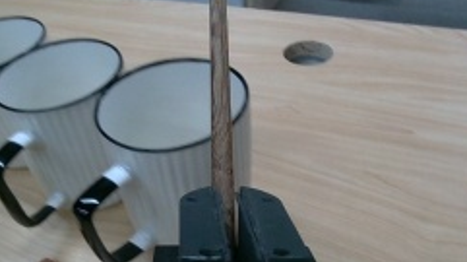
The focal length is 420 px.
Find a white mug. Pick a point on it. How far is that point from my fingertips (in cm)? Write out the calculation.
Where the fingertips would meet: pixel (224, 220), depth ~ 11.2 cm
White mug: pixel (154, 115), depth ~ 27.5 cm
Forward = object depth - fingertip depth = 27.5 - 11.2 = 16.3 cm
Right of the fingertips ~ -3.3 cm
Down from the fingertips ~ -5.9 cm
Total distance = sqrt(forward**2 + right**2 + down**2) = sqrt(16.3**2 + (-3.3)**2 + (-5.9)**2) = 17.6 cm
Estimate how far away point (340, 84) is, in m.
0.39
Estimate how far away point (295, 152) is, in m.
0.33
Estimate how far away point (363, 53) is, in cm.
42.0
